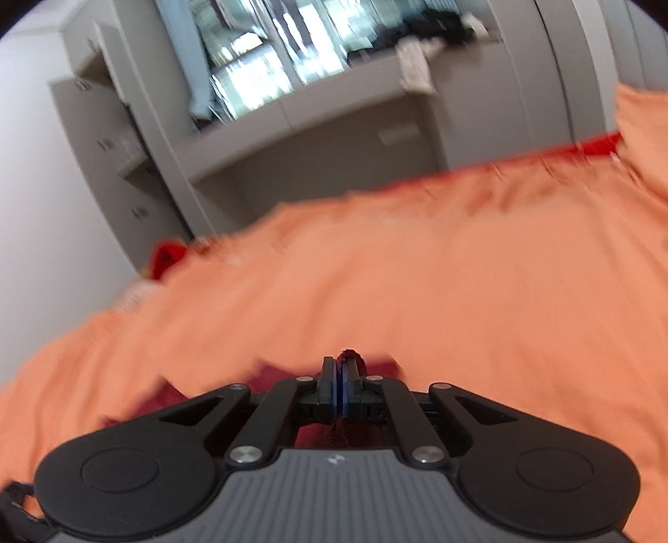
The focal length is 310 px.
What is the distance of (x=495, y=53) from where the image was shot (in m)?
1.001

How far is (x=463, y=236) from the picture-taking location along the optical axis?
37.1 centimetres

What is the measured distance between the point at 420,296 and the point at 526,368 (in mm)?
153

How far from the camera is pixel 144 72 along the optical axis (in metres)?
1.233

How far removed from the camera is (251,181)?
6.890 ft

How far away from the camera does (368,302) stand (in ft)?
1.159

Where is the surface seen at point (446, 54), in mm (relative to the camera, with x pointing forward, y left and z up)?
(1057, -506, 1090)

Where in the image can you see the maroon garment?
(272, 376)

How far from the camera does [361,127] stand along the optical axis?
1.819m

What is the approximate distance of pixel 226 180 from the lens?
6.478 ft

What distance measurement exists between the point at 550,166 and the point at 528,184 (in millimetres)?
184

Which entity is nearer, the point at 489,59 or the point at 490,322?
the point at 490,322

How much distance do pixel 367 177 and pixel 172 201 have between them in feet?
4.175

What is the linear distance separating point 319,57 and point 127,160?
156.7 cm

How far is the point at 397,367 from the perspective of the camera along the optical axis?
25.1 centimetres

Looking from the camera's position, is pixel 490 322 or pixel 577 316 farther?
pixel 490 322

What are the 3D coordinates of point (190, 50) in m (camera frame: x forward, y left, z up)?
(1.467, 1.009, 1.655)

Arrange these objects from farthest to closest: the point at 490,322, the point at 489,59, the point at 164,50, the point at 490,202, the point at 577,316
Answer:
the point at 164,50
the point at 489,59
the point at 490,202
the point at 490,322
the point at 577,316
